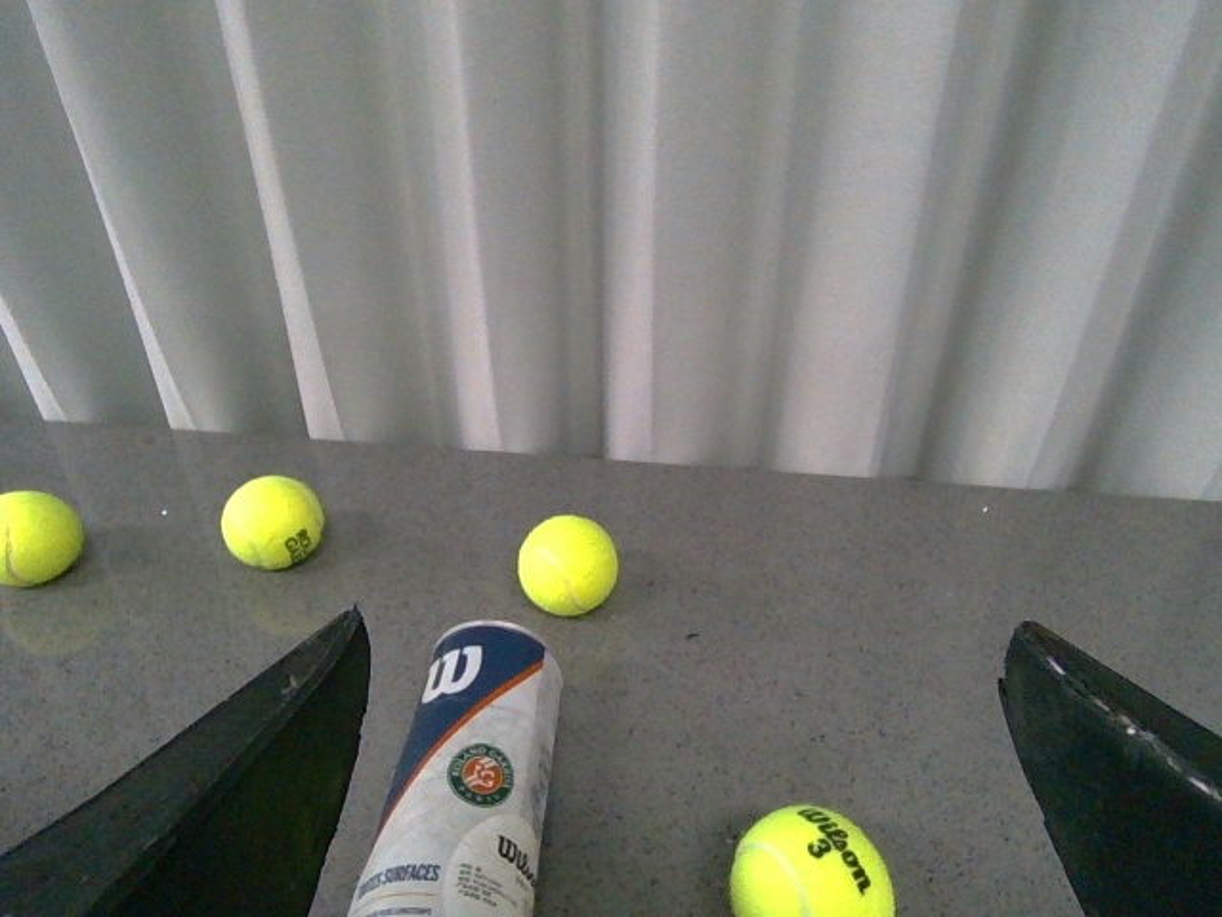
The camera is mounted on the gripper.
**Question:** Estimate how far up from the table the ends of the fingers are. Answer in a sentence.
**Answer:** The tips are 0.287 m up.

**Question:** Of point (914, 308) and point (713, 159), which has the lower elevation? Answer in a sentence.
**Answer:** It's point (914, 308).

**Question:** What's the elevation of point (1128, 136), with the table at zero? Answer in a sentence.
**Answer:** Its height is 0.300 m.

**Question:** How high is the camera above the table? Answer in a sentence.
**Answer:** It's 0.356 m up.

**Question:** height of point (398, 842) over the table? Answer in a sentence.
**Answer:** Its height is 0.064 m.

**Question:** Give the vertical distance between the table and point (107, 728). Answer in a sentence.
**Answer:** Its height is 0.000 m.

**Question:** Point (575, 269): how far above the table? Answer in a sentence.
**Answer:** Its height is 0.177 m.

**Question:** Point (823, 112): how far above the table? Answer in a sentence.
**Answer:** Its height is 0.310 m.

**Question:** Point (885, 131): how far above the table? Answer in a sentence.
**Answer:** It's 0.300 m up.

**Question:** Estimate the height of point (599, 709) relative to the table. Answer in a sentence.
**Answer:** It's 0.000 m up.

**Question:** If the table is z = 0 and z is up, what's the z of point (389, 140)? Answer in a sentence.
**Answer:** It's 0.282 m up.

